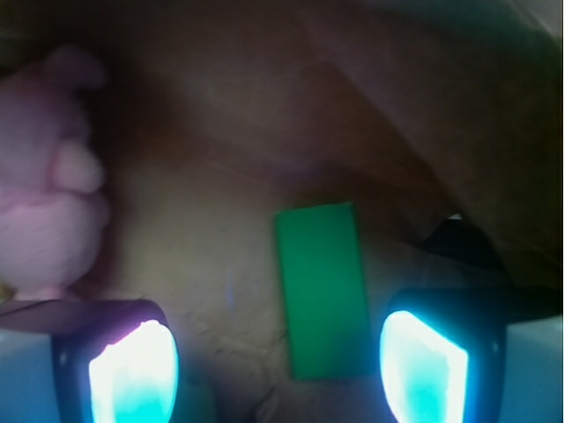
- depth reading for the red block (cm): red block not found
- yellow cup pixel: not in view
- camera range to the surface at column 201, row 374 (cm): 10.5
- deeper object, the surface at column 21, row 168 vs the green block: green block
